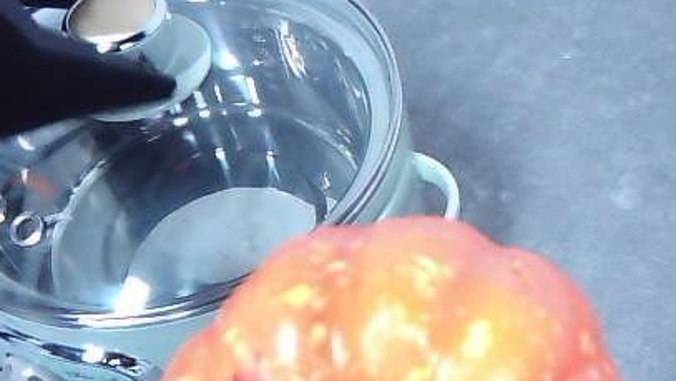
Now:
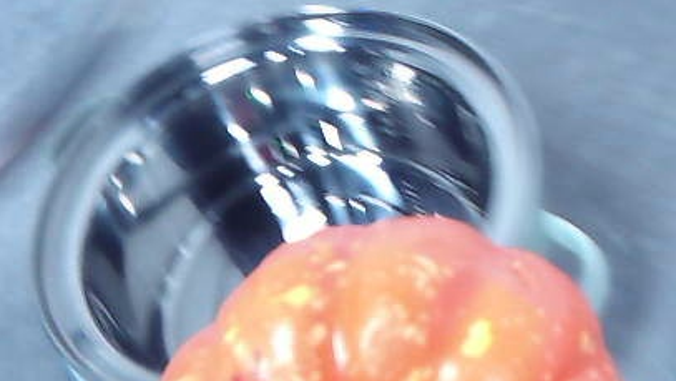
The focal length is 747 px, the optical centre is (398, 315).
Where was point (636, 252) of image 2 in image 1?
[500, 204]
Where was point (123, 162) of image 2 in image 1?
hidden
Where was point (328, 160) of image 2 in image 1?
[214, 113]
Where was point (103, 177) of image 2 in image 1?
out of view
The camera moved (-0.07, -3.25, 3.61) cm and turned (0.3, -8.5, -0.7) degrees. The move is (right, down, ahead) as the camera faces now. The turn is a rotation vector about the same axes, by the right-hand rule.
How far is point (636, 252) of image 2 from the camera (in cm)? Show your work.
Match in image 1: (500, 204)
Lens distortion: small
Corrected for the turn = (500, 204) rotated by (-0.3, 8.5, 0.7) degrees = (617, 206)
Shift in y = 206 - 252 = -46 px
Pixels from centre = 206 - 315 = -109 px
Depth = (focal length * move down - pixels from centre * move ahead) / shift = (747 * (-3.25) - (-109) * 3.61) / (-46) = (-2427.75 - (-393.49)) / (-46) = -2034.26 / (-46) = 44.2 cm
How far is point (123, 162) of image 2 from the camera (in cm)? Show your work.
Match in image 1: hidden, so can't triangulate
Depth ≈ 40.9 cm
